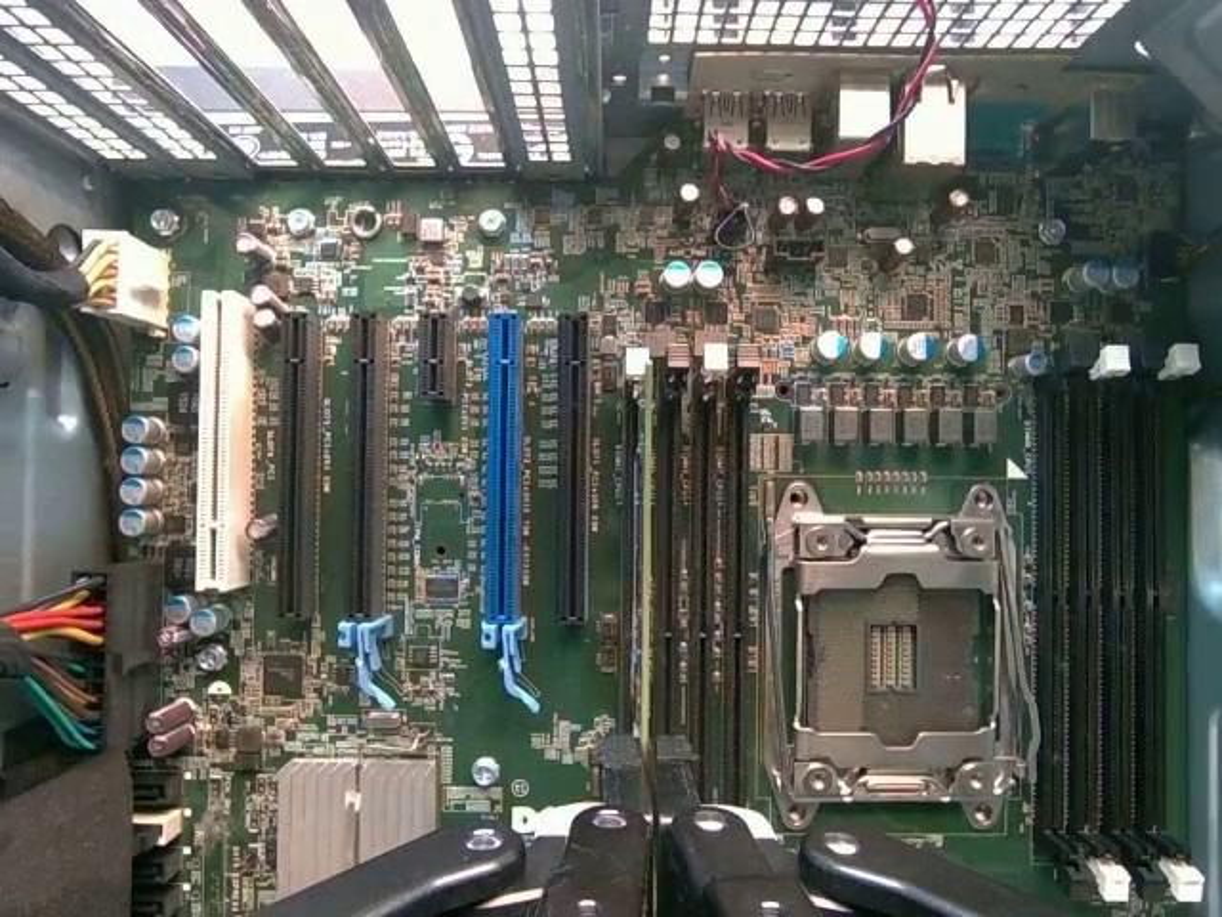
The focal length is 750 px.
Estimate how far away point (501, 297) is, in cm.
22.8
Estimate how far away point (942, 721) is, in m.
0.22
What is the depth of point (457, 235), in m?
0.23
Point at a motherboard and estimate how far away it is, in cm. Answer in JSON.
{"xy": [760, 472], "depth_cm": 22.7}
